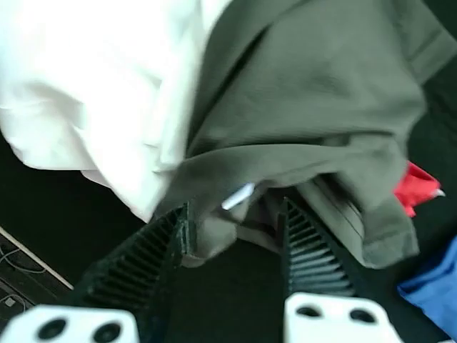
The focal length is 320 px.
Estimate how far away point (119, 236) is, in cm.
27.7
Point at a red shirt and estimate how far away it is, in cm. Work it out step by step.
Pixel: (418, 189)
Edge pixels: (398, 199), (430, 176)
Size in pixels = √((430 - 398)² + (199 - 176)²) = 39 px
True size ≈ 2.7 cm
Distance from the camera = focal length · true size / size in pixels = 320 · 2.7 / 39 = 22.2 cm
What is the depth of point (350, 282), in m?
0.088
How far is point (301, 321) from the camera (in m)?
0.073
